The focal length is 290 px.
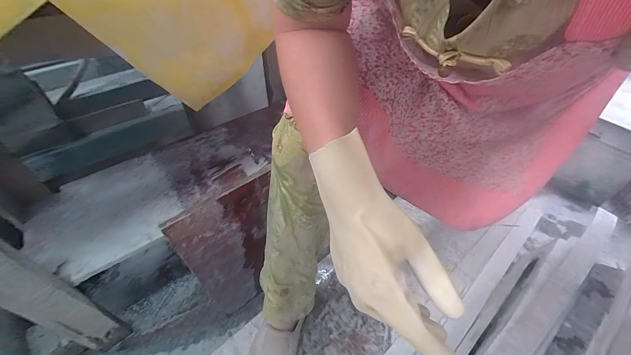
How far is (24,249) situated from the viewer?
0.563m

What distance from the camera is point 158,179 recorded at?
0.717 metres

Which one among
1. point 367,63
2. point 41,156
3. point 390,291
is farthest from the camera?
point 41,156

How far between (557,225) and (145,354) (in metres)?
1.315

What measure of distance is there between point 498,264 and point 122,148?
1.157 meters

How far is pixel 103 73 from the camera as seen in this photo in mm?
1390

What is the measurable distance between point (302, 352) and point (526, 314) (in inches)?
15.09

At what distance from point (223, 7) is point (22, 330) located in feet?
2.953

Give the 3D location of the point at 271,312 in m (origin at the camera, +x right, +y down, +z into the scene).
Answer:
(-0.069, 0.210, 0.444)

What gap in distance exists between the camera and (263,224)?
67.9 centimetres

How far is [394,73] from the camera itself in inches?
13.10

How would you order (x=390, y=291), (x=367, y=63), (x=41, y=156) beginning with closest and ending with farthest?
(x=390, y=291), (x=367, y=63), (x=41, y=156)

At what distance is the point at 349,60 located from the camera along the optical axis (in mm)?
283

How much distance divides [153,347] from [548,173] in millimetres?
928

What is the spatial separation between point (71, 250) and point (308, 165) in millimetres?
591

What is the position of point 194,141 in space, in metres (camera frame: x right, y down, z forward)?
(-0.348, -0.102, 0.818)

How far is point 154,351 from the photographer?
0.721 m

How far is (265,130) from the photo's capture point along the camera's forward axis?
842 millimetres

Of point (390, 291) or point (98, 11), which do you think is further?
point (98, 11)

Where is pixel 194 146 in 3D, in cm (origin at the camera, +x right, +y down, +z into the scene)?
(-34.3, -8.7, 81.0)

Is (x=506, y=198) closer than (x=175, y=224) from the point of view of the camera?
Yes

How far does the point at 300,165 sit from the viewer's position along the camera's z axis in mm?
303

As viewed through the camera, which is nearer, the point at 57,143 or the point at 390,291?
the point at 390,291
